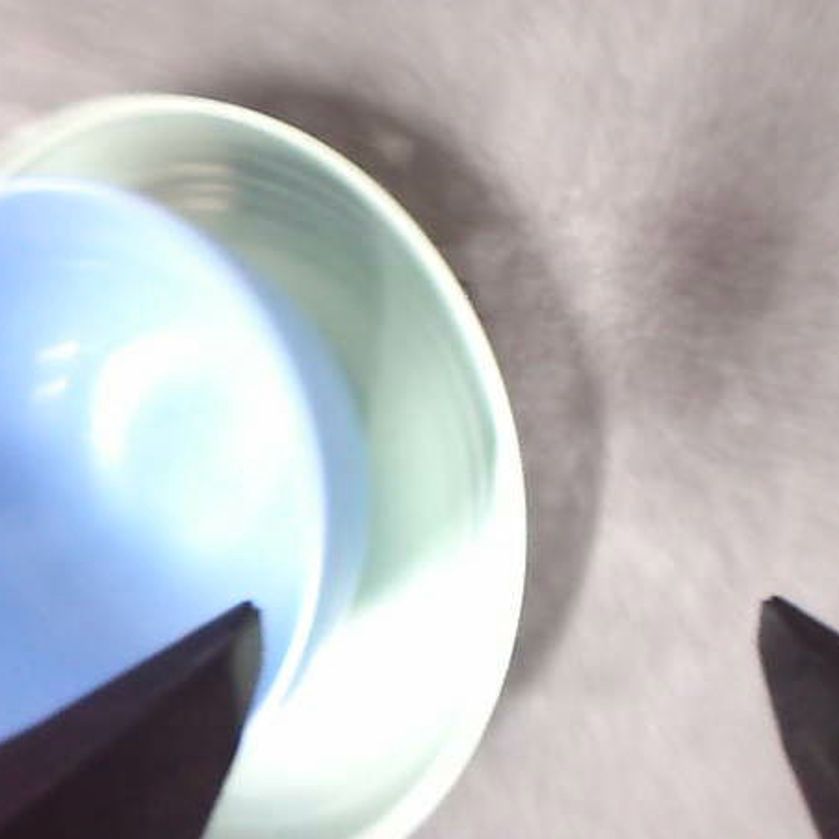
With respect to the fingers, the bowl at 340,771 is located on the left.
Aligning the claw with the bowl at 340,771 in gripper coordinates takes 0.042m to the left and 0.081m down.
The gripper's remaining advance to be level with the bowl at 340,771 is 0.057m.
